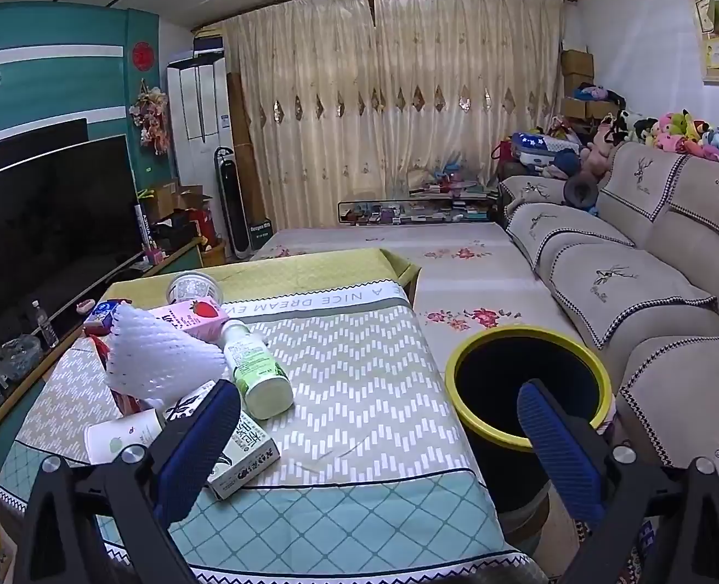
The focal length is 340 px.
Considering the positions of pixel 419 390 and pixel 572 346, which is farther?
pixel 572 346

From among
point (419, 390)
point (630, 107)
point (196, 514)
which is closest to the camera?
point (196, 514)

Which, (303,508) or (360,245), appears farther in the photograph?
(360,245)

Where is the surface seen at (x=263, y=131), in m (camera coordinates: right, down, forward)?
(-0.921, -1.500, 2.833)

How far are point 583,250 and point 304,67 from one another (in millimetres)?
2716

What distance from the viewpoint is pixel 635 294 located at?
0.85 m

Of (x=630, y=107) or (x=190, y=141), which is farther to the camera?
(x=190, y=141)

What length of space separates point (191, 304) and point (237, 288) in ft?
0.62

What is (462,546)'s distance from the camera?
19.5 centimetres

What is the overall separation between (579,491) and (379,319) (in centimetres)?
42.2

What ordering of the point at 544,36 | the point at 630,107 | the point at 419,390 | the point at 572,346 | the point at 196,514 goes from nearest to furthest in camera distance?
the point at 196,514 < the point at 419,390 < the point at 572,346 < the point at 630,107 < the point at 544,36

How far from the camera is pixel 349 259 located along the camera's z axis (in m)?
0.63

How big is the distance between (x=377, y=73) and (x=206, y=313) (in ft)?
9.52

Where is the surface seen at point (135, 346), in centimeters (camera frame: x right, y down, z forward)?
(-21.2, 5.1, 26.5)

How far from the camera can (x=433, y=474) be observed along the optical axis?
0.26 m

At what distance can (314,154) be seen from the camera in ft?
9.60

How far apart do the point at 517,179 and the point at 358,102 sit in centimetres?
157.1

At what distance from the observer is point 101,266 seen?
170.9 centimetres

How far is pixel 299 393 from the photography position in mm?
361

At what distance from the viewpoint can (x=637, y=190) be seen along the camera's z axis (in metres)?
1.37

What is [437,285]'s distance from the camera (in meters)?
1.71

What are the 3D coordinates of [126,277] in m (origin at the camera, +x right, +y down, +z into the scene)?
(-1.482, -0.091, 1.770)

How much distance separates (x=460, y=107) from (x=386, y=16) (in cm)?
109.1
